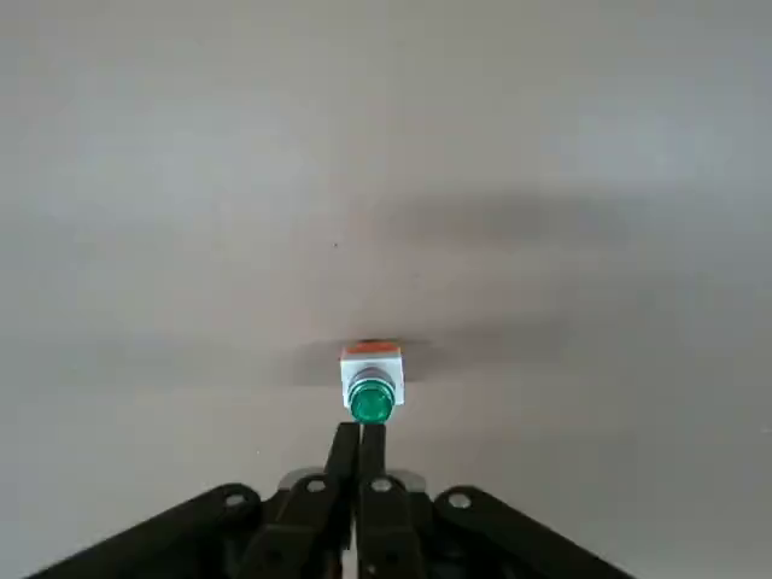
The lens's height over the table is 314mm.
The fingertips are 172mm off the table.
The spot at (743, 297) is 0mm above the table.
